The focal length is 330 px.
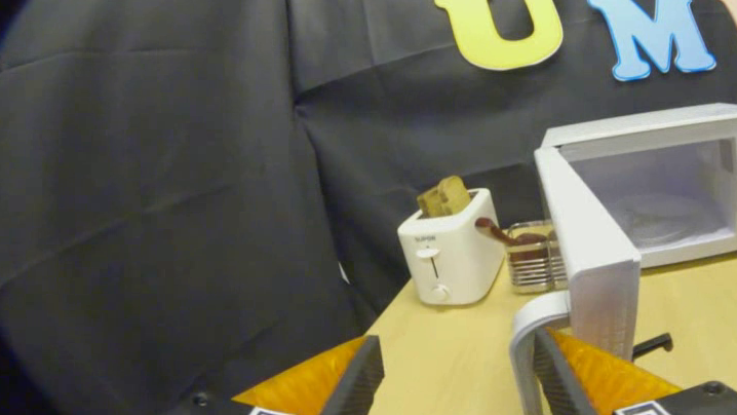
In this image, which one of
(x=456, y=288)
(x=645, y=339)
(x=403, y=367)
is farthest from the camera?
(x=456, y=288)

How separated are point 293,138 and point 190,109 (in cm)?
33.3

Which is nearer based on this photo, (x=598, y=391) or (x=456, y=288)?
(x=598, y=391)

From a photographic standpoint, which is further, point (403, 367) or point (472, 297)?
point (472, 297)

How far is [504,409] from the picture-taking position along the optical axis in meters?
0.29

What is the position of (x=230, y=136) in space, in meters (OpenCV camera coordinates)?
(-0.373, -0.200, 0.794)

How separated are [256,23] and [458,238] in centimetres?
94.2

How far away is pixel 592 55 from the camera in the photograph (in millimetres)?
633

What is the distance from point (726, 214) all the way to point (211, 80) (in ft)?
3.91

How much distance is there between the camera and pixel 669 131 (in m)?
0.29

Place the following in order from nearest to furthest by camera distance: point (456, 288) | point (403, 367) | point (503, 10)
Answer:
point (403, 367)
point (456, 288)
point (503, 10)

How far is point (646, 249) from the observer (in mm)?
399

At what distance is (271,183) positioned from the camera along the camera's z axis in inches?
34.29

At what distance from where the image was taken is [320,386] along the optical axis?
0.10 metres

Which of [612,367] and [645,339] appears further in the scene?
[645,339]

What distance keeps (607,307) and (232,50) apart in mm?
1019

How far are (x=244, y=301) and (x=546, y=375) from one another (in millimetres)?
791

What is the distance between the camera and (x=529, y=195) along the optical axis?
791mm

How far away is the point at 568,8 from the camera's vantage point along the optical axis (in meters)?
0.62

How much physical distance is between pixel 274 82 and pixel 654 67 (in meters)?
1.10

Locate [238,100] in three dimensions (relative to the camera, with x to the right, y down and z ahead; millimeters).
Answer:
(-374, -318, 813)

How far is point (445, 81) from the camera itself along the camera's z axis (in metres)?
0.81

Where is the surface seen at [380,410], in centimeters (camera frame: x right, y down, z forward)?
(-0.5, 30.4, 36.1)
